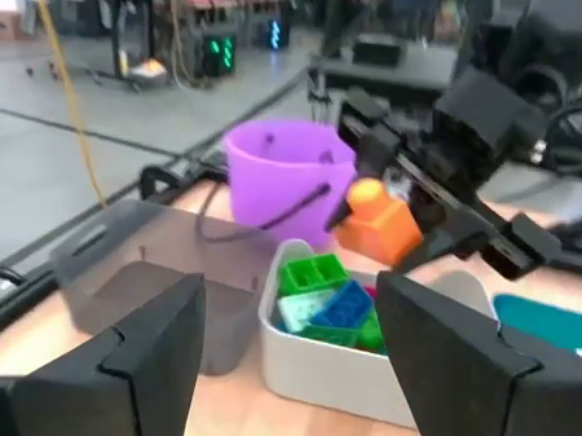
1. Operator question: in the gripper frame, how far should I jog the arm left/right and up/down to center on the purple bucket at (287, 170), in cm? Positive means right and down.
[3.2, 6.2]
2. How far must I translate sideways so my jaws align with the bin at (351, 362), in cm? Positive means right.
6.7
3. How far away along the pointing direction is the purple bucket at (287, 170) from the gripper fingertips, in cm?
36.5
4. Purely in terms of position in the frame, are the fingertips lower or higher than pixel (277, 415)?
Higher.
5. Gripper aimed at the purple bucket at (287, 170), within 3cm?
No.
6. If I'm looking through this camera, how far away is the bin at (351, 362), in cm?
32.0
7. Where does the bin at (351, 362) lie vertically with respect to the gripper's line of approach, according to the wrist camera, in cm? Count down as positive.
16.2
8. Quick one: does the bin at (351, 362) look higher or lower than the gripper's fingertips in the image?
Lower.
